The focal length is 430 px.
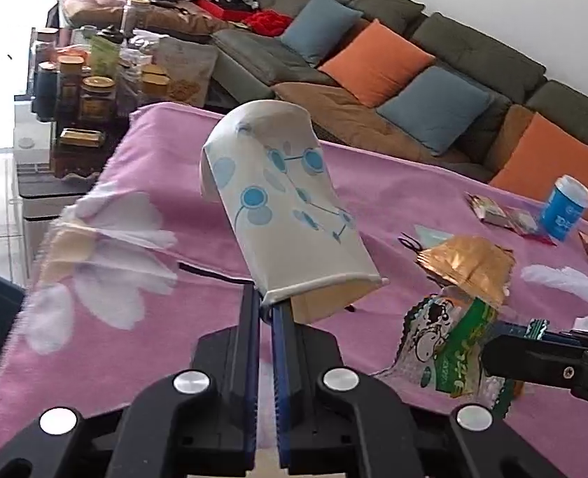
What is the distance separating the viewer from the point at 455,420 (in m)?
0.07

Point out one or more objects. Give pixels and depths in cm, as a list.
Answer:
- green sofa (467,65): 168.3 cm
- blue can (565,208): 48.8 cm
- cluttered coffee table (103,92): 90.8 cm
- crushed white paper cup (283,197): 13.1 cm
- pink blanket (129,308): 22.0 cm

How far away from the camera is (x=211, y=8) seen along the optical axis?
233.4 centimetres

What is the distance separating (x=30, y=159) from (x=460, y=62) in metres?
1.72

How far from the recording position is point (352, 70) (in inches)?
73.98

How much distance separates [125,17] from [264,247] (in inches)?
70.35

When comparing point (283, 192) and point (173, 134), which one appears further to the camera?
point (173, 134)

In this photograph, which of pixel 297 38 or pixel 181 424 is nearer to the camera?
pixel 181 424

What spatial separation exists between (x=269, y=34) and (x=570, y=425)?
2.42 metres

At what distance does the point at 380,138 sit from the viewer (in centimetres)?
146.1

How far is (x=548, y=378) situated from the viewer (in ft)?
0.49

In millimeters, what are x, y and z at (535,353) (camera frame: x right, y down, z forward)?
(100, 50, 154)

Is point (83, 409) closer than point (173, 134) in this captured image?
Yes

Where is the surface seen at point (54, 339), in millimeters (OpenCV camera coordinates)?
(-116, 53, 186)

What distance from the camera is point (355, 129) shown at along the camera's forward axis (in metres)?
1.47

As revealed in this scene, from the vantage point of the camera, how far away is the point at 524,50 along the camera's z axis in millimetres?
1616

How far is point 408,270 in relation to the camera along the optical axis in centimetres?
33.2

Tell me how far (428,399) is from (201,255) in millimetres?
173
